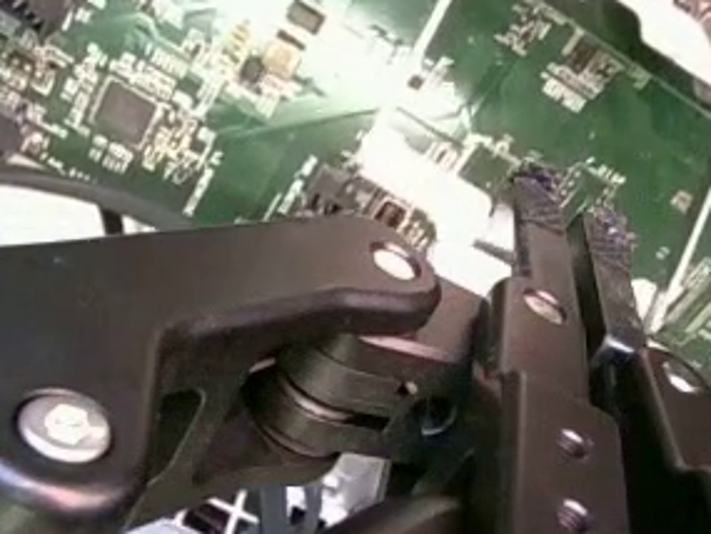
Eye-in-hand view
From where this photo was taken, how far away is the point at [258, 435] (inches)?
4.3in
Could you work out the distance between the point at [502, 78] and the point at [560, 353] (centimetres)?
10.3cm
